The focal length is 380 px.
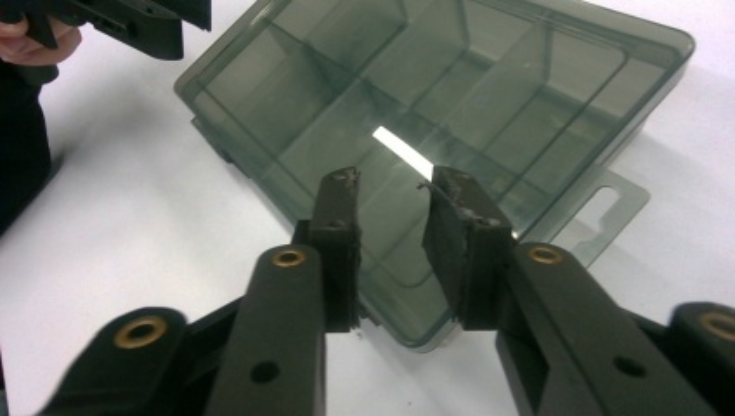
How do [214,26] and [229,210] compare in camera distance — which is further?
[214,26]

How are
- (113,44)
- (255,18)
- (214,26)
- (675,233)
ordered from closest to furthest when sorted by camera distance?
1. (675,233)
2. (255,18)
3. (214,26)
4. (113,44)

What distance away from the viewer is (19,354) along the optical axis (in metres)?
0.24

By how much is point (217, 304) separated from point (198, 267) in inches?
1.11

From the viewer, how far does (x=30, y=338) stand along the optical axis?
9.52 inches

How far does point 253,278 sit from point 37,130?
1.088 feet

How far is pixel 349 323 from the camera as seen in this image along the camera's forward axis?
0.277 ft

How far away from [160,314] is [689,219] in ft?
0.56

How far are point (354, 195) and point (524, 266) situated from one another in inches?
1.70

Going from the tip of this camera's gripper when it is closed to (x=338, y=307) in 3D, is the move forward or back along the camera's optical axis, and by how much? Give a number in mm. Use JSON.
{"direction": "back", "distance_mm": 30}

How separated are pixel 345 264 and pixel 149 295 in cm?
18.9

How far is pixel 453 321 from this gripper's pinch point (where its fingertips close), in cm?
3.4

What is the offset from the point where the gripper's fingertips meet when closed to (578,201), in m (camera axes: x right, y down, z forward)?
(0.058, -0.008, 0.007)

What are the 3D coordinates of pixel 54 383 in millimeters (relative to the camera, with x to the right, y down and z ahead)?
(-183, 103, 219)

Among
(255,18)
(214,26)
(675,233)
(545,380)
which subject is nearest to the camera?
(545,380)

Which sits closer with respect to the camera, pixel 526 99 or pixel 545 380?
pixel 545 380

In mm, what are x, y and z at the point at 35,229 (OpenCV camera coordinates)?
(-257, 17, 290)

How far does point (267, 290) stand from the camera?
6.6cm

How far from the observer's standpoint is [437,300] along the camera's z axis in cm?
11.6

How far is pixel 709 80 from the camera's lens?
15.5cm

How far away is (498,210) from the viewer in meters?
0.09

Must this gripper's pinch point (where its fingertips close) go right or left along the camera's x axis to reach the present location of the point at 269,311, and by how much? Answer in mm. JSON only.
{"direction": "left", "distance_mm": 25}

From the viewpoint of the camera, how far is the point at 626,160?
0.15 meters

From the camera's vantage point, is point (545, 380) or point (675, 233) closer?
point (545, 380)

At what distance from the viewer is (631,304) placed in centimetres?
13.4

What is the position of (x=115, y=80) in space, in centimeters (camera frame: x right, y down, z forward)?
(-22.8, -11.5, 33.9)

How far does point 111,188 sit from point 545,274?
302 mm
